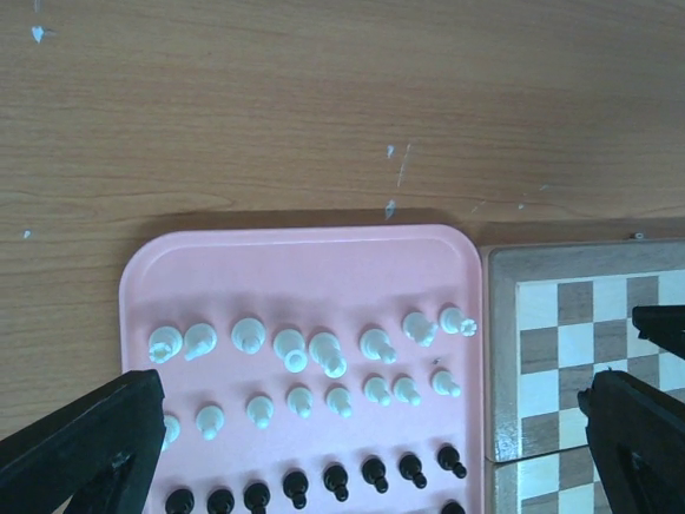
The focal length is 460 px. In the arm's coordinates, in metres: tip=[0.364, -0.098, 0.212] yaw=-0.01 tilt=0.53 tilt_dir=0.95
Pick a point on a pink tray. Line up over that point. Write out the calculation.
Pink tray: pixel (347, 278)
Where the gripper would land: (274, 288)
Error right in the image ≈ 0.046 m
Error up in the image ≈ 0.004 m
Image right, in the arm's axes = (cos(yaw), sin(yaw)) = (cos(-0.01), sin(-0.01)) = (1.000, -0.010)
Image up, in the arm's axes = (-sin(yaw), cos(yaw)) = (0.010, 1.000)
Move = error right × image right + error up × image up = 0.046 × (1.000, -0.010) + 0.004 × (0.010, 1.000) = (0.046, 0.004) m
New position = tip + move = (0.364, -0.098) + (0.046, 0.004) = (0.410, -0.094) m
Length of the move = √(0.046² + 0.004²) = 0.046 m
Lined up before the move (within 0.02 m)? 0.046 ≥ 0.02, so no
